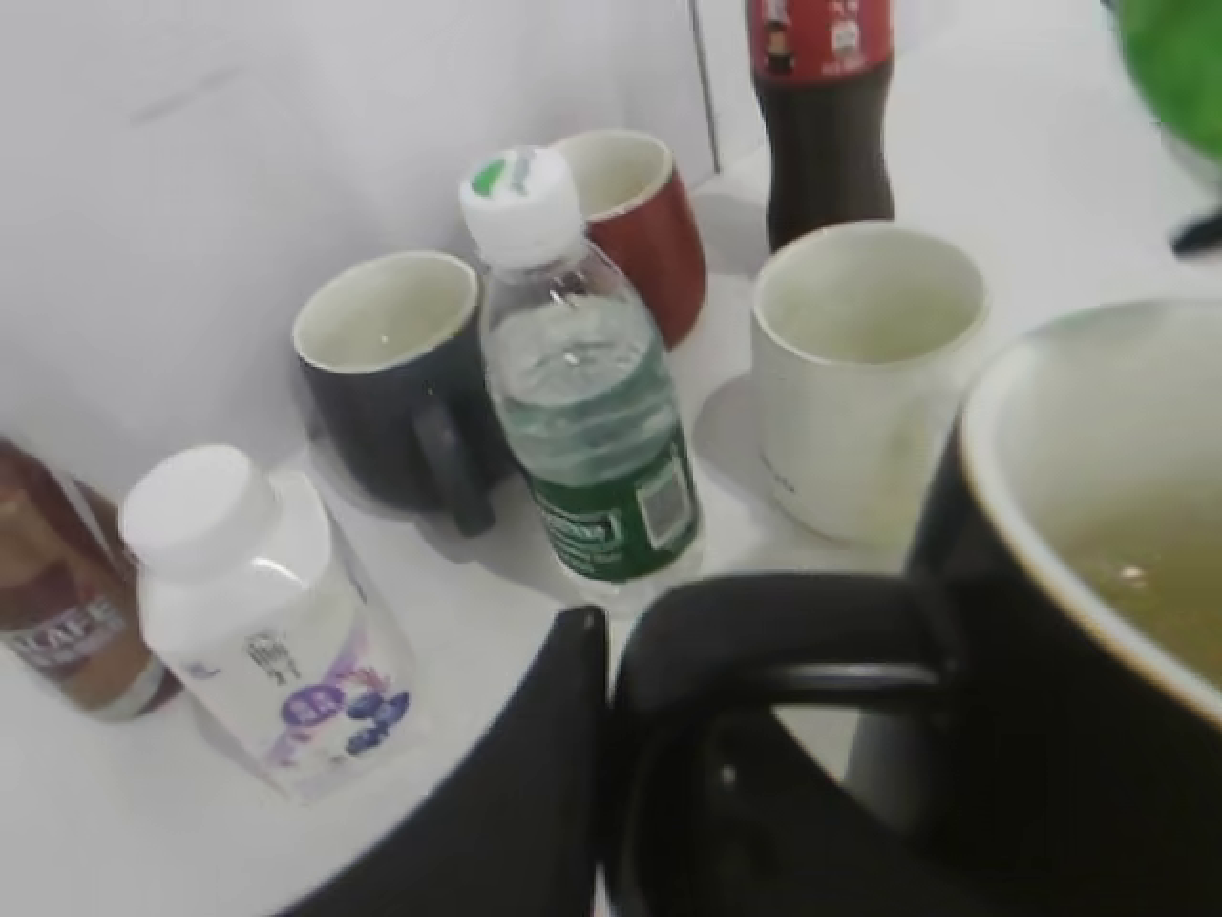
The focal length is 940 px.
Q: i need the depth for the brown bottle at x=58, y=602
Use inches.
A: About 12.7 in
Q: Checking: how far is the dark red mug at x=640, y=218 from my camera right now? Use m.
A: About 0.412 m
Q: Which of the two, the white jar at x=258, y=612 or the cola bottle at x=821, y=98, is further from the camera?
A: The cola bottle
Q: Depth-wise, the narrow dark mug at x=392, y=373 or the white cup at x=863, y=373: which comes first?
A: The white cup
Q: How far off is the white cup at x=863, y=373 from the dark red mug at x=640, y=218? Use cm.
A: About 14.9 cm
